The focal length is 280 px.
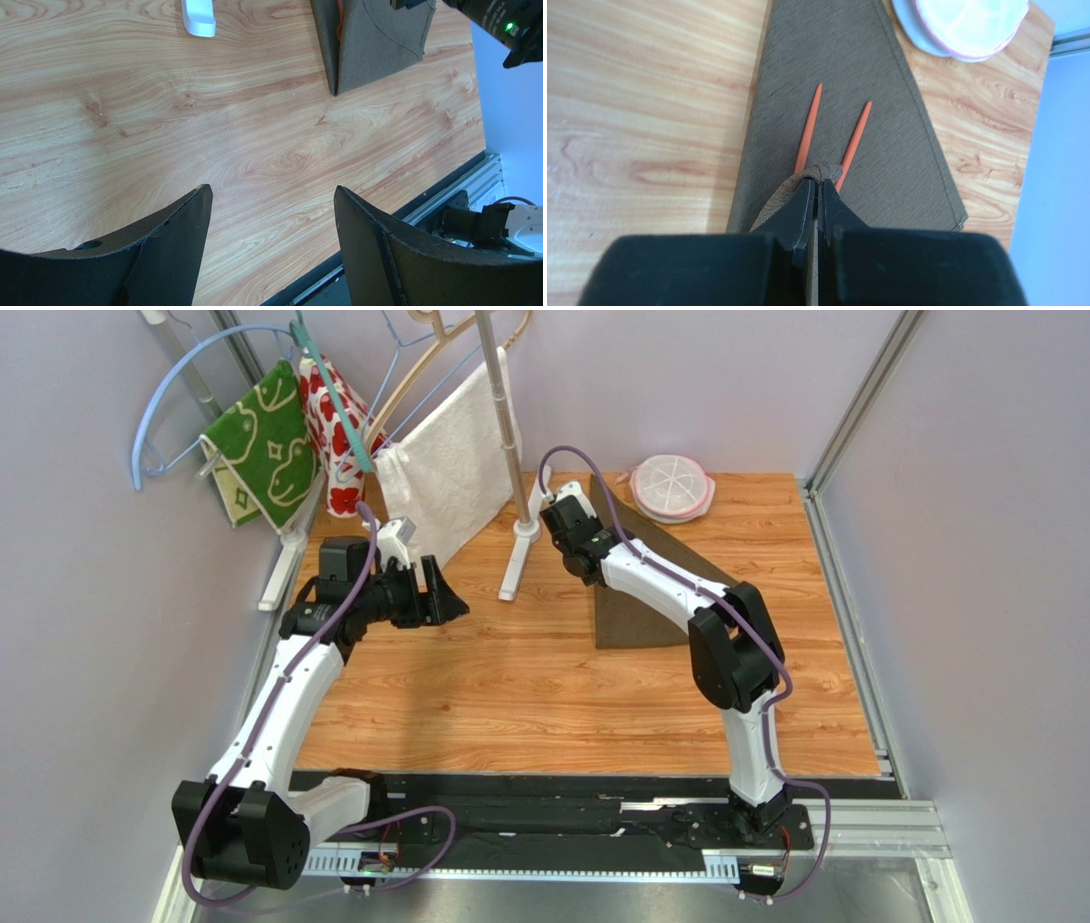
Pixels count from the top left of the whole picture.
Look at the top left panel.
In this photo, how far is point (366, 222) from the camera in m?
0.096

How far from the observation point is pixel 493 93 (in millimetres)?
691

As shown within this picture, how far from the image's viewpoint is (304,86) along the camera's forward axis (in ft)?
1.319

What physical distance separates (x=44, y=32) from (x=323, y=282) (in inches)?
17.69

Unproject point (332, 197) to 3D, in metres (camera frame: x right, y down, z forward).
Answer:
(0.093, 0.067, 0.433)

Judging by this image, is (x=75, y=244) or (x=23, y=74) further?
(x=75, y=244)

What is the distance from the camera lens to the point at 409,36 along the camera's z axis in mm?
527

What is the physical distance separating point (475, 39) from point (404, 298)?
31.82 inches

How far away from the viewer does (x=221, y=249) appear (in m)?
0.341

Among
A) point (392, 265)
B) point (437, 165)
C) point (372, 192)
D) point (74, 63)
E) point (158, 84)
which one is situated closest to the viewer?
point (392, 265)

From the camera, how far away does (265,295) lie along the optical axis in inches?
14.70

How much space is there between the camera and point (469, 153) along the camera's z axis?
0.658 meters

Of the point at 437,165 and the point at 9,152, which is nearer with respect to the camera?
the point at 9,152

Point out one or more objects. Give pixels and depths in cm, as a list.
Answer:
- table (253,140): 36.1 cm

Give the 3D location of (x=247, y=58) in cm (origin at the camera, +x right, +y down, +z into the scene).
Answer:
(-3.0, -11.7, 35.5)

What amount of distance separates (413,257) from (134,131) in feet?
0.944

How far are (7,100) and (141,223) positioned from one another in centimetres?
24.2

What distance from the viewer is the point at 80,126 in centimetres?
26.6
